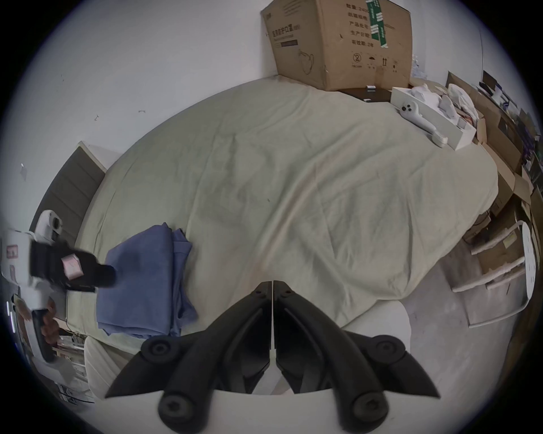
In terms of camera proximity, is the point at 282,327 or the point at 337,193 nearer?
the point at 282,327

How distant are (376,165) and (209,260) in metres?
0.302

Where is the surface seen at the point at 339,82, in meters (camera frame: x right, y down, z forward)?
(0.259, -0.514, 0.435)

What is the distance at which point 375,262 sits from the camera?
0.156 m

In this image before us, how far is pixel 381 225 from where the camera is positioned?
17.6 cm

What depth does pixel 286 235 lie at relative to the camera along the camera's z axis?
19.9 cm

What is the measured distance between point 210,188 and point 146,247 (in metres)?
0.153

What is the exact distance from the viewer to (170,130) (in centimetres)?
59.2

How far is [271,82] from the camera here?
656mm

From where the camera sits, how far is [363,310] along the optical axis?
133 millimetres

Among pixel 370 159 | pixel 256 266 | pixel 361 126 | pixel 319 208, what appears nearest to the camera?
pixel 256 266

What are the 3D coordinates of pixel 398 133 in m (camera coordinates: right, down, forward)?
(0.296, -0.197, 0.264)

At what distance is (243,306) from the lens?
67 millimetres

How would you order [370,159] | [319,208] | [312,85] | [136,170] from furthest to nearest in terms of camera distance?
1. [312,85]
2. [136,170]
3. [370,159]
4. [319,208]

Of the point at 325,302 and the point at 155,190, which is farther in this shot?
the point at 155,190

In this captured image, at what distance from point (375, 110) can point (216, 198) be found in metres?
0.486

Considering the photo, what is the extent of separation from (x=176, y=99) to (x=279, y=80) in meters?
0.662

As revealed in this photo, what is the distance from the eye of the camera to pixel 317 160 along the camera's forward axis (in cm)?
25.3

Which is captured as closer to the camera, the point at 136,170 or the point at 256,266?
the point at 256,266

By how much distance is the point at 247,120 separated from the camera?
0.403 m

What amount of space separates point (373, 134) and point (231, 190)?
317 millimetres

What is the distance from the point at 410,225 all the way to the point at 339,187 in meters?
0.118

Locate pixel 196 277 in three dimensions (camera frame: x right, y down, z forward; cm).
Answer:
(-10.3, 8.2, 19.5)
